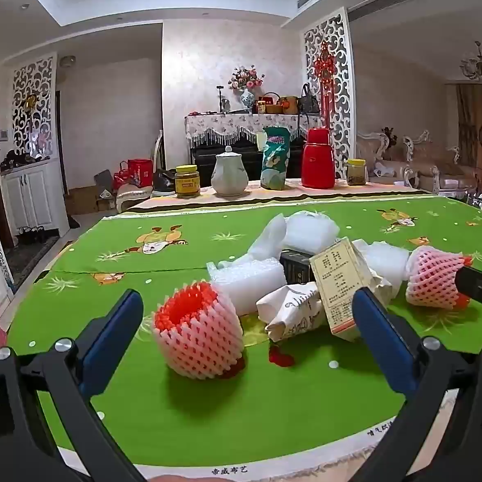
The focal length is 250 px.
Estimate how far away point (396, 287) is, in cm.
27.8
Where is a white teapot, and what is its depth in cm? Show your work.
Pixel: (229, 174)
Edges: (213, 168), (247, 176)
Size in pixels = sqrt((247 - 213)^2 + (176 - 168)^2) = 35 px
Physical size ≈ 12.2 cm
Depth = focal length * physical size / size in pixels = 250 * 12.2 / 35 = 87.1 cm
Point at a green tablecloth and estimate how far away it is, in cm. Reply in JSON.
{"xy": [249, 410], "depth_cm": 16.4}
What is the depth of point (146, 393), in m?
0.174
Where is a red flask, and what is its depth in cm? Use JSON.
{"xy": [317, 157], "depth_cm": 92.5}
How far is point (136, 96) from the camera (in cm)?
330.4
